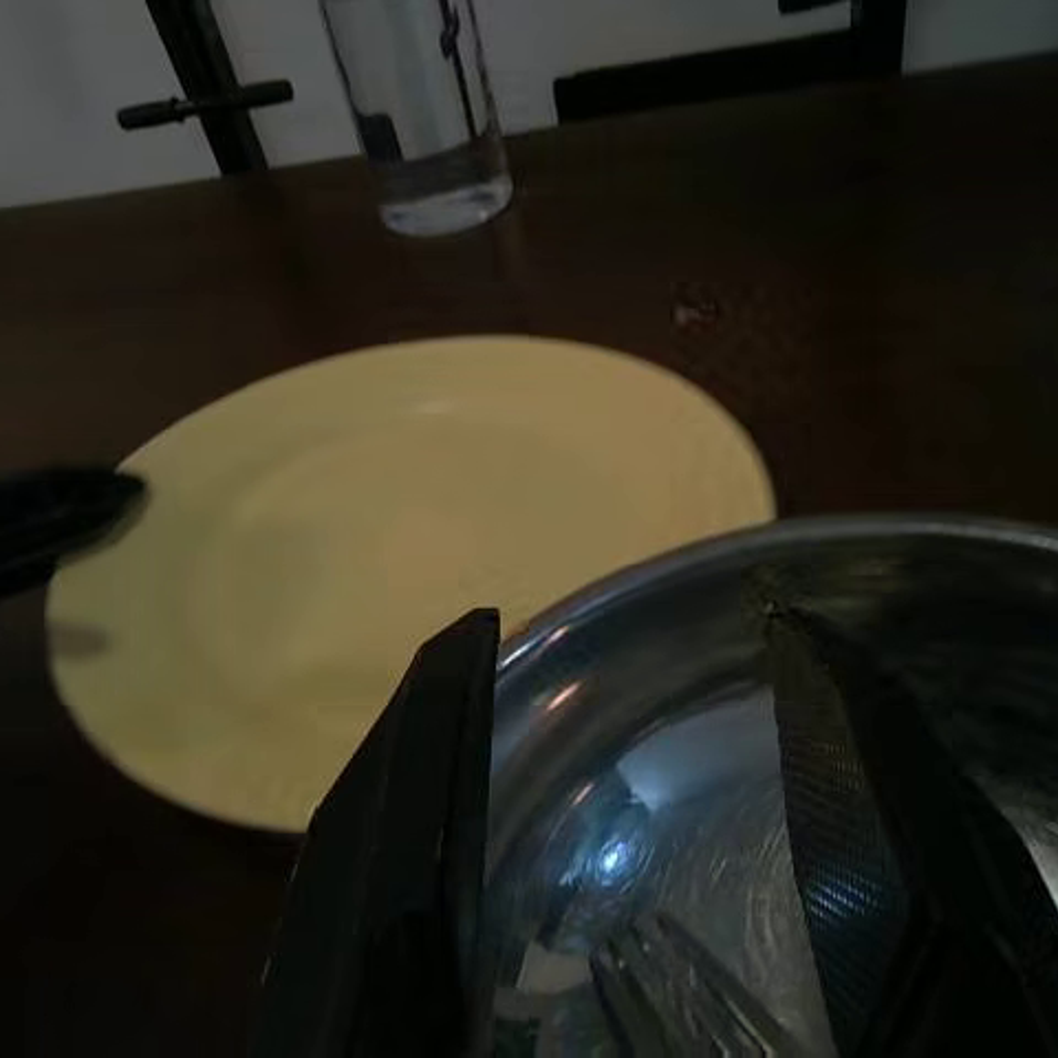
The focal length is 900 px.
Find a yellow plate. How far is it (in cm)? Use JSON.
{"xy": [360, 497], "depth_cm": 29.9}
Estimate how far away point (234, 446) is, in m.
0.315
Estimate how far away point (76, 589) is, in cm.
25.6
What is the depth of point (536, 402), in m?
0.317
